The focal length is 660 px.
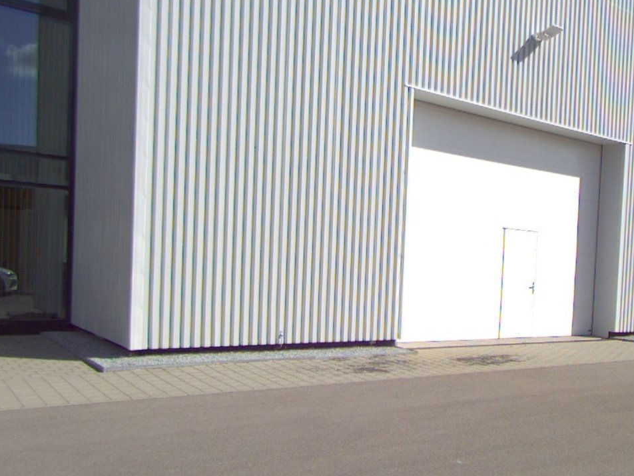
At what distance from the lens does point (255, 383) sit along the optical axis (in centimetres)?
760

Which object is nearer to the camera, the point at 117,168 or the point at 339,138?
the point at 117,168

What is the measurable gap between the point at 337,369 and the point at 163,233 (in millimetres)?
2970

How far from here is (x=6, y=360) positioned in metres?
8.62

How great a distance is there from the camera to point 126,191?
29.8 feet

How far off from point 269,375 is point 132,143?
346 centimetres

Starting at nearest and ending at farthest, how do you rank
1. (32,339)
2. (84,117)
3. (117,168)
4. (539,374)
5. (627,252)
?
(539,374)
(117,168)
(32,339)
(84,117)
(627,252)

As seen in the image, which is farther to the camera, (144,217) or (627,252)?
(627,252)

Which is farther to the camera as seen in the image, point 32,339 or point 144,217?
point 32,339

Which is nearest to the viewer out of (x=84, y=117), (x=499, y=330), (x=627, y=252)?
(x=84, y=117)

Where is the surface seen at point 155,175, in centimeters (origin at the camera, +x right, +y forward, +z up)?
(-217, 922, 80)

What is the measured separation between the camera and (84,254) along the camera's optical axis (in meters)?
11.1

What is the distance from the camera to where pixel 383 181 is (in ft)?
36.7

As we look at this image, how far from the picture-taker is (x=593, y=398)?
24.8 feet

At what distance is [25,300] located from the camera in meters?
12.0

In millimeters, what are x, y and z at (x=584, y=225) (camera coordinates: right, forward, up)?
(6375, 15183, 296)

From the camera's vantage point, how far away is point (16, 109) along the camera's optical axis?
11740 millimetres

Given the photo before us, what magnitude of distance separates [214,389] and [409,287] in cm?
595

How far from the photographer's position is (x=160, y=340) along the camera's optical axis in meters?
9.20

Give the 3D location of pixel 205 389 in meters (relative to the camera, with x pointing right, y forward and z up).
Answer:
(-1.22, 7.24, -1.60)

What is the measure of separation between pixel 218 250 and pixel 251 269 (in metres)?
0.60

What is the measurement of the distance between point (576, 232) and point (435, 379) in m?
8.33

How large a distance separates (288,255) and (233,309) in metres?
1.21
